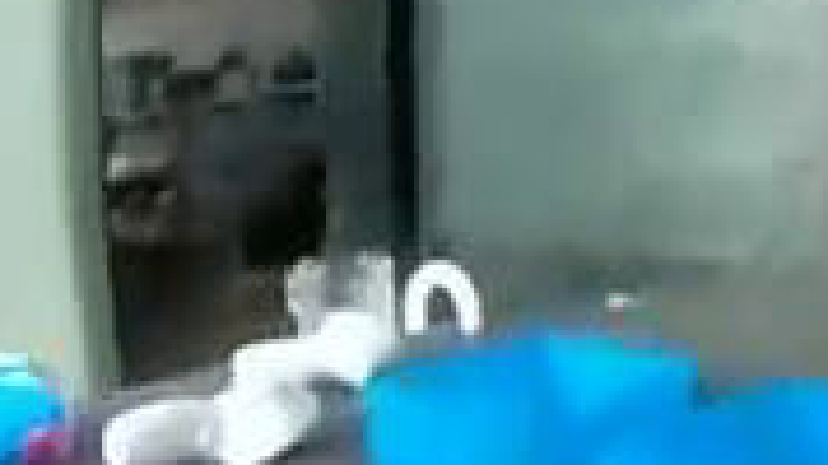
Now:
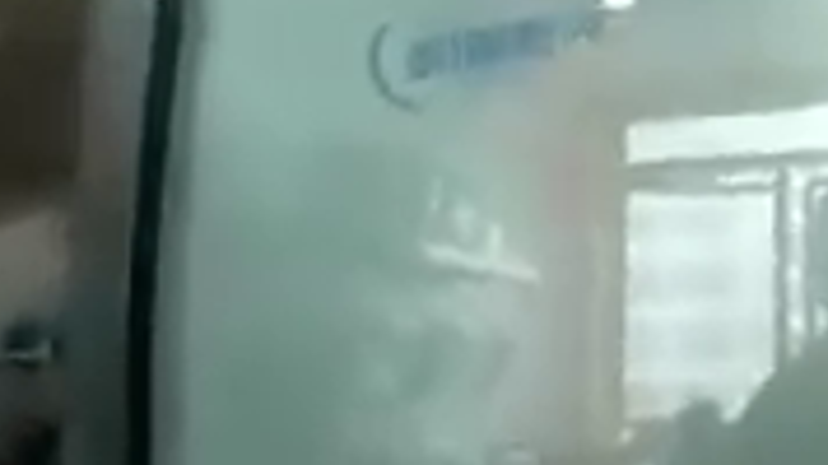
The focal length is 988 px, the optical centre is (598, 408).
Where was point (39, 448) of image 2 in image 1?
[312, 175]
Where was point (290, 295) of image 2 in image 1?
[558, 7]
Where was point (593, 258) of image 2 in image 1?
out of view
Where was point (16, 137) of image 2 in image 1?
out of view
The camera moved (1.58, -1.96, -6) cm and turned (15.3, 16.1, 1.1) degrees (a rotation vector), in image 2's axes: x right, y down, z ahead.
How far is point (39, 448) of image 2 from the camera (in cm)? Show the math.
In image 1: (312, 175)
Lens distortion: too large to triangulate
Depth by eye ≈ 121.0 cm
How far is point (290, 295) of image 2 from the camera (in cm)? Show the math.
In image 1: (558, 7)
Lens distortion: too large to triangulate
Depth by eye ≈ 91.1 cm
